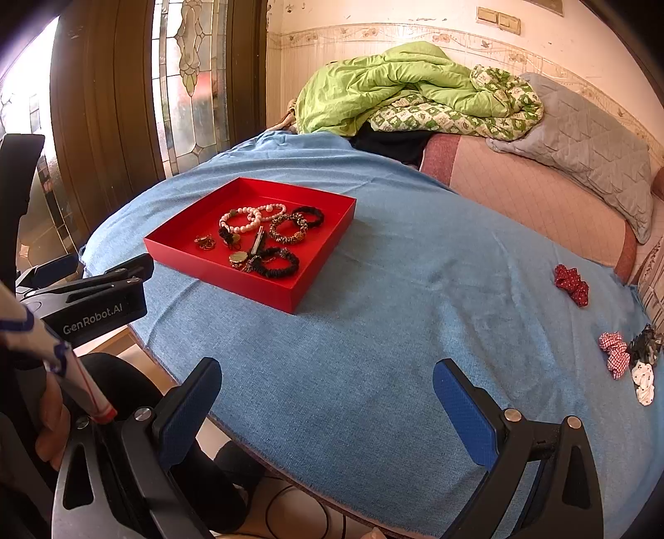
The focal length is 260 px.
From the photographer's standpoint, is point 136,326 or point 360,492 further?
point 136,326

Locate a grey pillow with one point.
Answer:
[581, 137]

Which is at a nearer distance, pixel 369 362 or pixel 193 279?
pixel 369 362

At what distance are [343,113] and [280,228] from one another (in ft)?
1.811

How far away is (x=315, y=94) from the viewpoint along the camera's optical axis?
0.706 m

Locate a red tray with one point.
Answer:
(327, 231)

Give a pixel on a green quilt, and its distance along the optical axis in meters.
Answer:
(394, 83), 0.598 meters

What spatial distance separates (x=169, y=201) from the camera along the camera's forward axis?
0.423 m

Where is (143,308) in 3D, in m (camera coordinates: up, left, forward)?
(-0.011, 0.094, 0.105)

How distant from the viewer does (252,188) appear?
447 mm

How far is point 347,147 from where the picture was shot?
2.301 feet

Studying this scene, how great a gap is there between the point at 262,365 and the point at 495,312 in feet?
0.942

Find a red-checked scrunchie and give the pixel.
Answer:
[613,353]

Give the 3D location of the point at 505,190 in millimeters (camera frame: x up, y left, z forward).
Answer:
(263, -491, 541)

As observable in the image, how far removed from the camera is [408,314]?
26.8 cm

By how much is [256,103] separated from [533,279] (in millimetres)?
1334

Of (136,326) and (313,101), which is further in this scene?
(313,101)

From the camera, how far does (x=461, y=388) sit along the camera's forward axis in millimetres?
82

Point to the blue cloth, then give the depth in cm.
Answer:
(394, 311), 27.1 cm

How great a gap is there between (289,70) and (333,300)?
1311 mm

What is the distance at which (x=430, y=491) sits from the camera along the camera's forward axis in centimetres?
13.5

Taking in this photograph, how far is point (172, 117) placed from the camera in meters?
0.713

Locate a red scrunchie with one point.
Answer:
(572,284)
